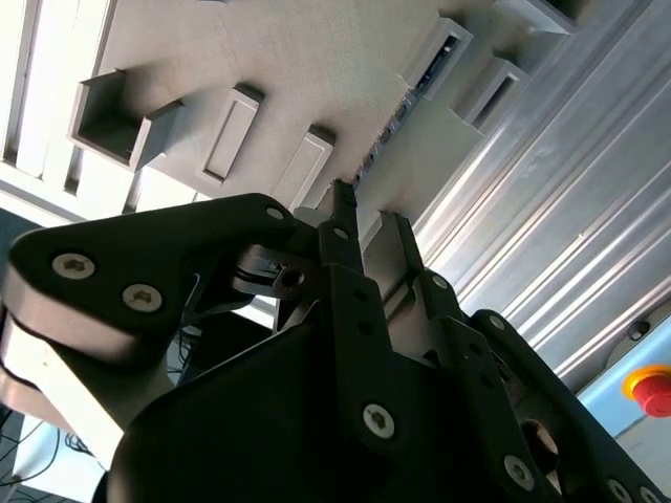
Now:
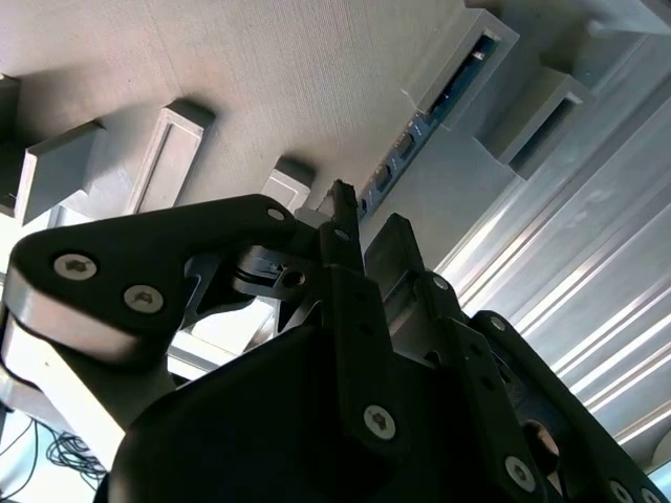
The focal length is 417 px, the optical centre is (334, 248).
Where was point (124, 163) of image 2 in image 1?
[195, 132]
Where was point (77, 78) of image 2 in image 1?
[166, 69]
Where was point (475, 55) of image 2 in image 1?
[445, 48]
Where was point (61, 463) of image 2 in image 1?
[79, 450]
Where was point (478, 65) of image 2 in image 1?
[447, 55]
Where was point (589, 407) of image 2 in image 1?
[552, 328]
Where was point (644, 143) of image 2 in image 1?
[573, 111]
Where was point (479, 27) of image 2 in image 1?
[447, 30]
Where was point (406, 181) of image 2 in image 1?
[401, 142]
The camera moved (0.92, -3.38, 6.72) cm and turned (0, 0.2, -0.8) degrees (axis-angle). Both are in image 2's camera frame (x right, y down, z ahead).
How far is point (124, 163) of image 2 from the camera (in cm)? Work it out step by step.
Match in image 1: (195, 132)
Lens distortion: small
Without the rotation = (195, 132) rotated by (0, -0.2, 0.8) degrees = (195, 130)
Shift in x = 195 − 124 = 71 px
Pixels from centre = 195 − 334 = -139 px
Depth = (focal length × move right − pixels from centre × move ahead) / shift = (417 × 0.92 − (-139) × 6.72) / 71 = (383.64 − (-934.08)) / 71 = 1317.72 / 71 = 18.6 cm
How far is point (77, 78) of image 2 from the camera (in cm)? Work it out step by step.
Match in image 1: (166, 69)
Lens distortion: small
Without the rotation = (166, 69) rotated by (0, -0.2, 0.8) degrees = (167, 66)
Shift in x = 167 − 77 = 90 px
Pixels from centre = 167 − 334 = -167 px
Depth = (focal length × move right − pixels from centre × move ahead) / shift = (417 × 0.92 − (-167) × 6.72) / 90 = (383.64 − (-1122.24)) / 90 = 1505.88 / 90 = 16.7 cm
